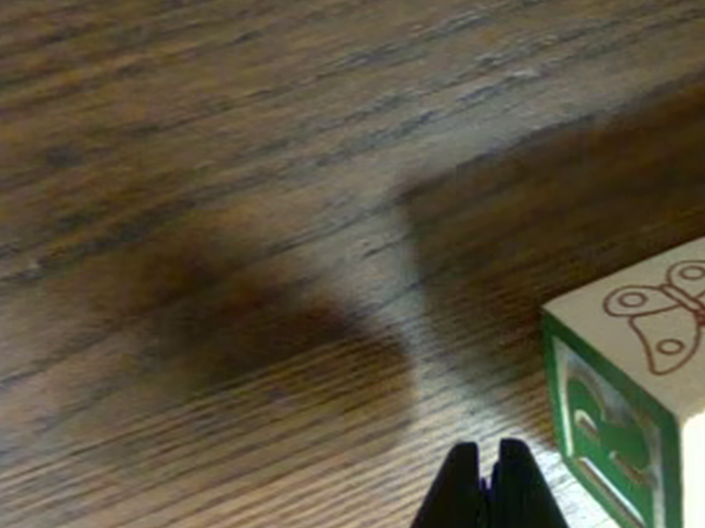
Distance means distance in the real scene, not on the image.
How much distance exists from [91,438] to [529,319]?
5.6 centimetres

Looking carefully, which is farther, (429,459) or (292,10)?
(429,459)

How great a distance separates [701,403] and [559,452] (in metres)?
0.040

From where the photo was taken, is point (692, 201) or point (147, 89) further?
point (692, 201)

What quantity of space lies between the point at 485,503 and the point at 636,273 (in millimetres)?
41

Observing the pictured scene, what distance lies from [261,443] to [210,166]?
36mm

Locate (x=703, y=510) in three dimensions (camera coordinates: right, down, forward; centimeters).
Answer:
(4.1, 2.9, 8.3)

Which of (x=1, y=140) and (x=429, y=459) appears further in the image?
(x=429, y=459)

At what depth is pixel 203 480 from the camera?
98mm

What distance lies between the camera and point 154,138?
8.1 centimetres

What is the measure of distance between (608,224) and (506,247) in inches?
0.65

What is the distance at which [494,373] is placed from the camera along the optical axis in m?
0.106

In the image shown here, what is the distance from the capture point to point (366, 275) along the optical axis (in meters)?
0.094

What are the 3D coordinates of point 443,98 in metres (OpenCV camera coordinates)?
(0.011, -0.020, 0.088)

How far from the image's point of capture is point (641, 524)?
0.094m

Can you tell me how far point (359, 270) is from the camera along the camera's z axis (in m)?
0.094

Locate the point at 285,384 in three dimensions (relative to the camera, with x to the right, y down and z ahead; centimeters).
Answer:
(-0.8, 1.5, 9.7)

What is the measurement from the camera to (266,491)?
10.2 centimetres

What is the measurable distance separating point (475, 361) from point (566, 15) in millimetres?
48

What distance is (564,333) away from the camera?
3.85 inches

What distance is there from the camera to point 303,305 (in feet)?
0.306
